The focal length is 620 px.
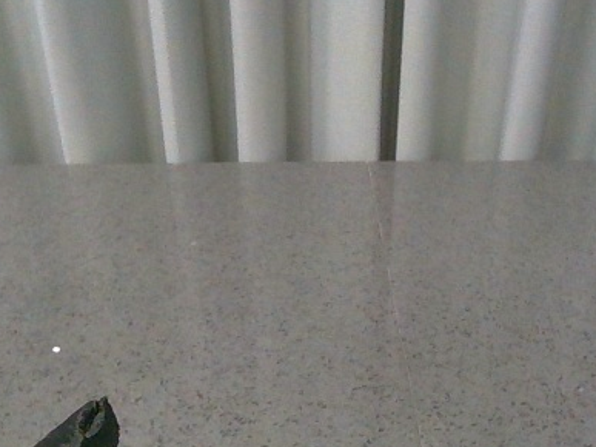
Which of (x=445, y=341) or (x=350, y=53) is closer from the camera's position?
(x=445, y=341)

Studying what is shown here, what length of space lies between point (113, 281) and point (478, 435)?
0.279m

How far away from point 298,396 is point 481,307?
15.3cm

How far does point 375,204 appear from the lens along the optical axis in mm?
576

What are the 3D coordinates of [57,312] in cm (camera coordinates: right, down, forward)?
(-16.5, 6.1, 41.5)

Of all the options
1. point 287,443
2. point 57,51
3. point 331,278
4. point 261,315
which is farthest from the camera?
point 57,51

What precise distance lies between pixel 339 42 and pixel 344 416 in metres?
0.443

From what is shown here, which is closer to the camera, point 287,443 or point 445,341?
point 287,443

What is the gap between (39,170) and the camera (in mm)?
671

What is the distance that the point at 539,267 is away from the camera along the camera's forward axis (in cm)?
46.5

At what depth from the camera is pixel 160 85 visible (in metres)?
0.669

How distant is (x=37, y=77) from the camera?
684 millimetres

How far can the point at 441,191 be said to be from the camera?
1.977 feet

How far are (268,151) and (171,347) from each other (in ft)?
1.201

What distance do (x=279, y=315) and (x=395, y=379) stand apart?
0.315 ft

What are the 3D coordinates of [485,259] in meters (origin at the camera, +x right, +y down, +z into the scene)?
(0.146, 0.028, 0.476)

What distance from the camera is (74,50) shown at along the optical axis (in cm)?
65.2

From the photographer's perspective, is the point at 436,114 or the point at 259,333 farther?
the point at 436,114

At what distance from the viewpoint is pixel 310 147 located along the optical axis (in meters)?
0.726

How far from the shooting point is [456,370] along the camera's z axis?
0.354 m

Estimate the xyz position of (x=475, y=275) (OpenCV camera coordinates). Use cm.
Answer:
(13.2, 3.9, 45.6)

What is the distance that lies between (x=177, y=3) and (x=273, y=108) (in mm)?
143

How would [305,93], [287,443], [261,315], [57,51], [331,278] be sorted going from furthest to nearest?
[305,93] > [57,51] > [331,278] > [261,315] > [287,443]
